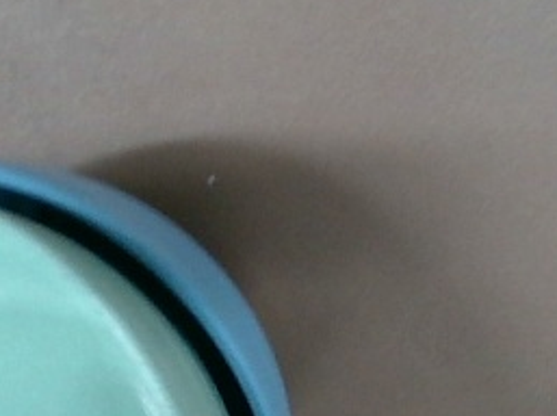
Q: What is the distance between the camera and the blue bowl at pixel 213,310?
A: 15.5 centimetres.
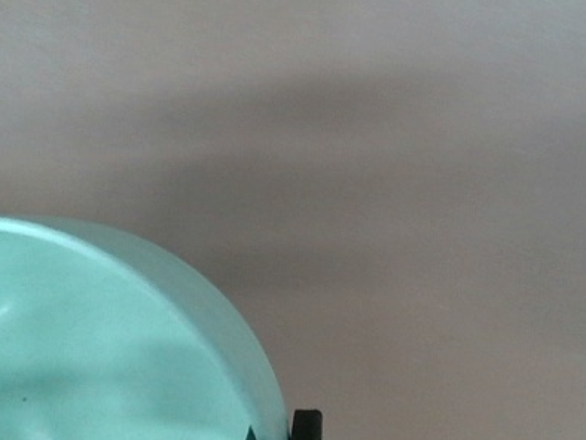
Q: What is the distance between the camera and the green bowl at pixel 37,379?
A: 18.9 centimetres.
